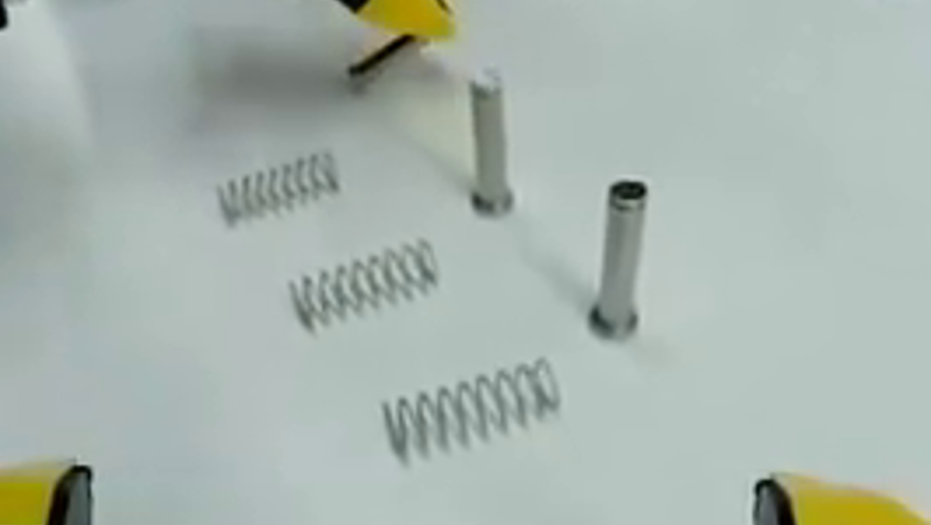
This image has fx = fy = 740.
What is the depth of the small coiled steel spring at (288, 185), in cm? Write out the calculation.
Real size ≈ 5.1 cm
Edges: (223, 207), (333, 171)
Apparent size = √((333 − 223)² + (207 − 171)²) = 116 px
Distance = focal length × real size ÷ apparent size = 740 × 5.1 ÷ 116 = 32.5 cm
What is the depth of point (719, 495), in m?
0.183
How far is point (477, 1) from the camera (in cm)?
46.2
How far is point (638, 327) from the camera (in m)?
0.239
